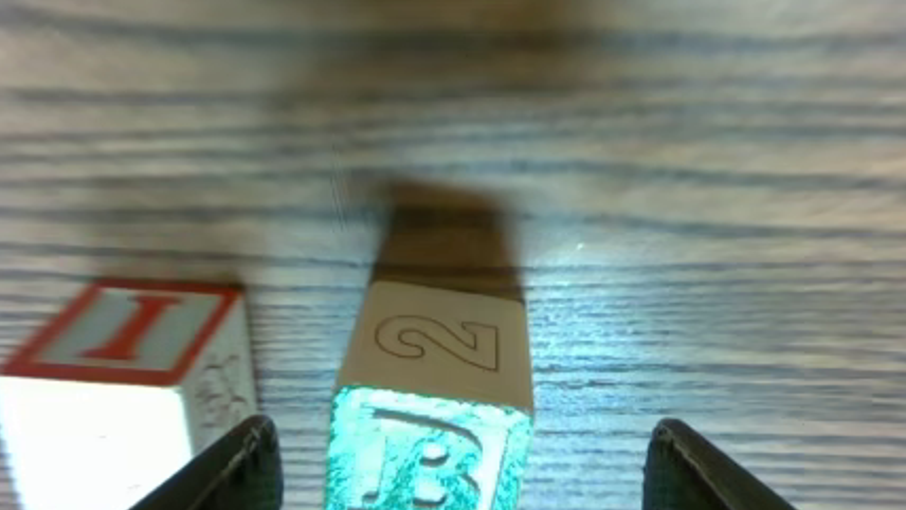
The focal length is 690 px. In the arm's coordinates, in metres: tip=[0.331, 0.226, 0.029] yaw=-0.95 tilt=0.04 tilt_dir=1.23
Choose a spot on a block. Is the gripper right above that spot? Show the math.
Block: at (119, 390)
Where the gripper would land: (459, 420)
Error right in the picture ≈ -0.051 m
Error up in the picture ≈ 0.003 m
Picture right, in the arm's axes = (cos(yaw), sin(yaw)) = (cos(-0.95), sin(-0.95)) = (0.582, -0.813)
Picture up, in the arm's axes = (-sin(yaw), cos(yaw)) = (0.813, 0.582)
Move = error right · picture right + error up · picture up = -0.051 · (0.582, -0.813) + 0.003 · (0.813, 0.582) = (-0.027, 0.043) m
Goal = tip + move = (0.331, 0.226) + (-0.027, 0.043) = (0.304, 0.269) m
Distance to move = √((-0.027)² + 0.043²) = 0.051 m
Lined up (within 0.02 m)? 0.051 ≥ 0.02, so no
